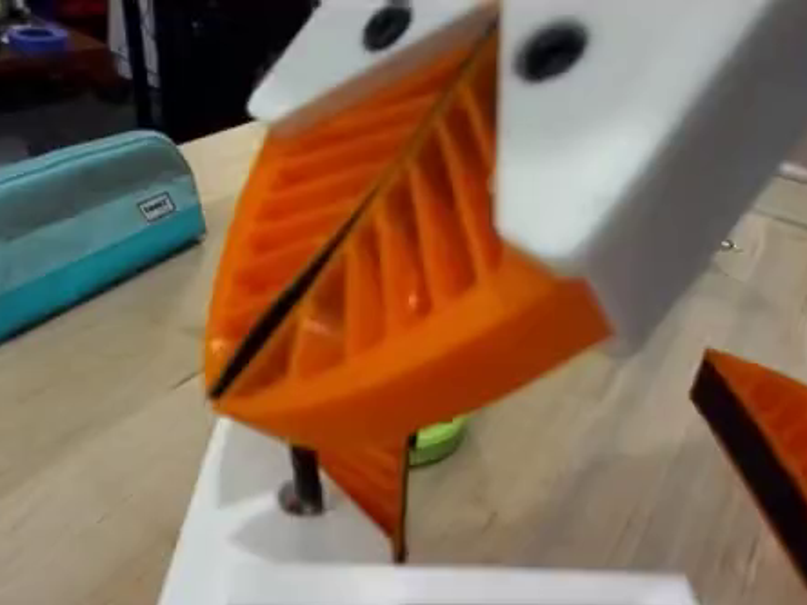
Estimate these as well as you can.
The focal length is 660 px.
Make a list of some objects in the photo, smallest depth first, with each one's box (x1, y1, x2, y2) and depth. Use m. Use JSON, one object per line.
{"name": "green tape roll", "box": [411, 416, 469, 467], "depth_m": 0.388}
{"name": "blue tape roll", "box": [7, 25, 69, 55], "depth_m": 1.468}

